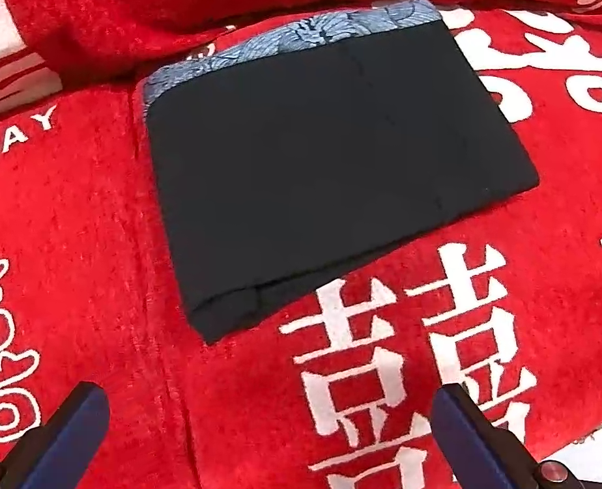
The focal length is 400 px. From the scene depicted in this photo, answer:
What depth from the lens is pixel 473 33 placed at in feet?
1.306

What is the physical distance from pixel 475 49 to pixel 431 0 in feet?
0.268

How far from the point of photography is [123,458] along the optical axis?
11.26 inches

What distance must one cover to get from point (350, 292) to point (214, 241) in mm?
120

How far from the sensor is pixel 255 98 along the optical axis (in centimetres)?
28.0

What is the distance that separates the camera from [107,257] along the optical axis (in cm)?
32.8

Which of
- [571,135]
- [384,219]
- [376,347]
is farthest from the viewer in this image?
[571,135]

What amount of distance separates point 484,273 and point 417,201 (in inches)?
4.41

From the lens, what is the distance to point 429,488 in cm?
30.5

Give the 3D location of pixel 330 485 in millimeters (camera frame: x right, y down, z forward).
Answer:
(28, 199, 292)

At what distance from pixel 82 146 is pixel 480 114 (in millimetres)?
366

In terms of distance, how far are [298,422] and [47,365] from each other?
0.727ft

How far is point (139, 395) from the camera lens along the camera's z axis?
0.302m

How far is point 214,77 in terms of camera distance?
0.284m

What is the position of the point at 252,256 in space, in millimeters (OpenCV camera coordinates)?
(-30, 8, 250)

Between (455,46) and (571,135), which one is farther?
(571,135)

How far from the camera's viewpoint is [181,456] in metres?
0.297

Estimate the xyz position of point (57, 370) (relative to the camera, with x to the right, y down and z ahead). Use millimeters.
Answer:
(-209, 107, 289)

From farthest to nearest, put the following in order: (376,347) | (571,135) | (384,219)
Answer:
(571,135)
(376,347)
(384,219)

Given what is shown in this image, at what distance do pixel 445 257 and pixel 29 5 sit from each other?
1.349 feet

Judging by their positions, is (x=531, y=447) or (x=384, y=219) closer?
(x=384, y=219)

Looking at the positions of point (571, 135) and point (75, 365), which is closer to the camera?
point (75, 365)

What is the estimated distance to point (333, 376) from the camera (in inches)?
11.87
